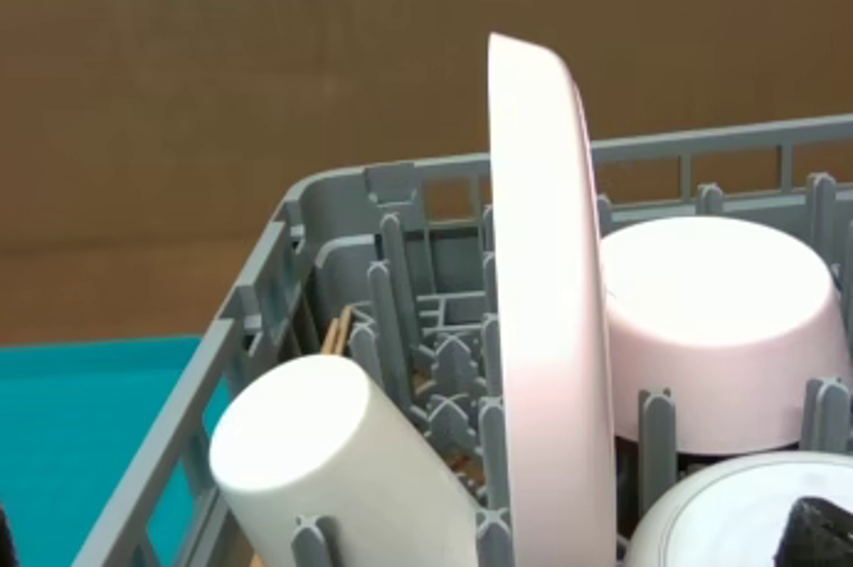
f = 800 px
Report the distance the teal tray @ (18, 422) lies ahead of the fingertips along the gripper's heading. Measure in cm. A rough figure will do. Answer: 30 cm
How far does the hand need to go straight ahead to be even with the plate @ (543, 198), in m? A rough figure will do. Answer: 0.09 m
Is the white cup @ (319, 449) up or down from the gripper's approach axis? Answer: Down
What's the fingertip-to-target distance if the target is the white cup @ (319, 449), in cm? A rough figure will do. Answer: 14 cm
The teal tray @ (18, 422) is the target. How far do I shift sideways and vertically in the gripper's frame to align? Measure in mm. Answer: Left 219 mm, down 215 mm
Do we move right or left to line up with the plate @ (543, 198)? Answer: Right
